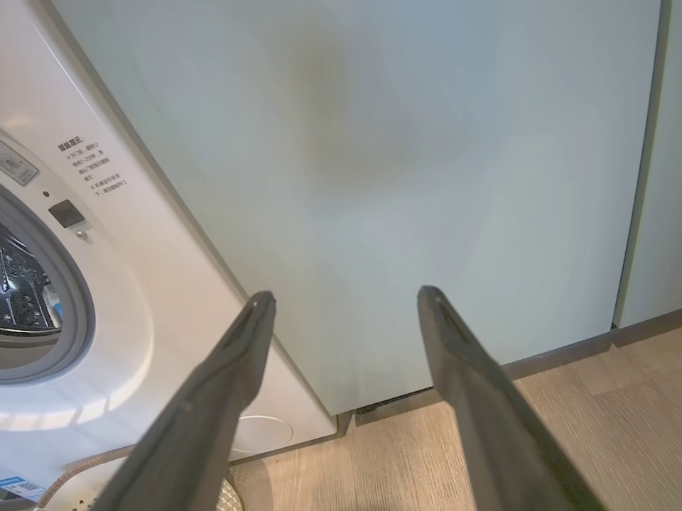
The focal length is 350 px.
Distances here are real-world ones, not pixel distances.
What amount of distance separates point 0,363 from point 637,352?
0.910m

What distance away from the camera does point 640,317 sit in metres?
0.461

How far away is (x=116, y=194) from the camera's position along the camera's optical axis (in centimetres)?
28.8

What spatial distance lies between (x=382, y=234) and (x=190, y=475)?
293mm

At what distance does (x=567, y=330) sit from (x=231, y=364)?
510 mm

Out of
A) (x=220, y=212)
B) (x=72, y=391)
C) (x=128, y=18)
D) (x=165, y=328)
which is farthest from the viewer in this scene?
(x=72, y=391)

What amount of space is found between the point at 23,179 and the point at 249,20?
0.782 ft

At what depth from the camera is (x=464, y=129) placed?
0.288m

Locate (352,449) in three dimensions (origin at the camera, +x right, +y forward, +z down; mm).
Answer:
(19, 545, 310)

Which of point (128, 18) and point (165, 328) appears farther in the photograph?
point (165, 328)

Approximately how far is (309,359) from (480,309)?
219 millimetres

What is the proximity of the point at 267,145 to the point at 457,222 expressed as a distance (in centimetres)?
19.3

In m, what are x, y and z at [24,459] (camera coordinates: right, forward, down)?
(-0.491, 0.518, 0.317)

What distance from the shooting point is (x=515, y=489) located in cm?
5.9

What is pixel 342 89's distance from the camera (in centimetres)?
26.0

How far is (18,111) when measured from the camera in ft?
0.805

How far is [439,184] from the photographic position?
314mm

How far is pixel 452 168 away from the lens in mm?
306

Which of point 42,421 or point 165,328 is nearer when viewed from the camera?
point 165,328

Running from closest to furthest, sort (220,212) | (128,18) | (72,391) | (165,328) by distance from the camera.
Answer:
1. (128,18)
2. (220,212)
3. (165,328)
4. (72,391)

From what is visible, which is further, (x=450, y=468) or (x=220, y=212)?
(x=450, y=468)

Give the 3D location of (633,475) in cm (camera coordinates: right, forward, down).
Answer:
(36.7, 40.5, 27.7)

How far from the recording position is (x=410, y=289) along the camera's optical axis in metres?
0.383
